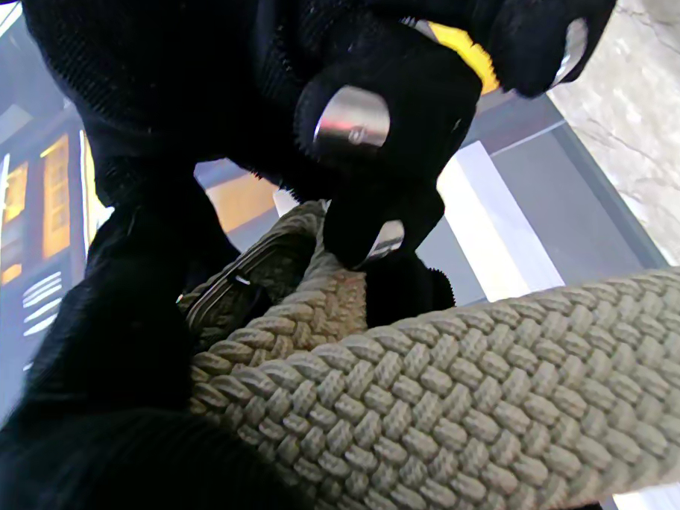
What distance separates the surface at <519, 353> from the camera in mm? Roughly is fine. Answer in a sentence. From the look of it, the surface at <519, 353> is 62 mm from the camera.
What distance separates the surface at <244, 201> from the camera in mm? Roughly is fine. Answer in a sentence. From the look of it, the surface at <244, 201> is 539 mm from the camera.
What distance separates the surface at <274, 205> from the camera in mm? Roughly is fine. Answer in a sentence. From the look of it, the surface at <274, 205> is 521 mm from the camera.
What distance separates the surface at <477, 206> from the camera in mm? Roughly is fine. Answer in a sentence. From the look of it, the surface at <477, 206> is 437 mm from the camera.
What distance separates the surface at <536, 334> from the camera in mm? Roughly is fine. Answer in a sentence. From the look of it, the surface at <536, 334> is 64 mm from the camera.
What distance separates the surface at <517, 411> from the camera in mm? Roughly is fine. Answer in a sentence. From the look of it, the surface at <517, 411> is 58 mm from the camera.
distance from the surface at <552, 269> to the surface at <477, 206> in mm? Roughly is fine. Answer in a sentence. Measured point to point, the surface at <552, 269> and the surface at <477, 206> are 99 mm apart.
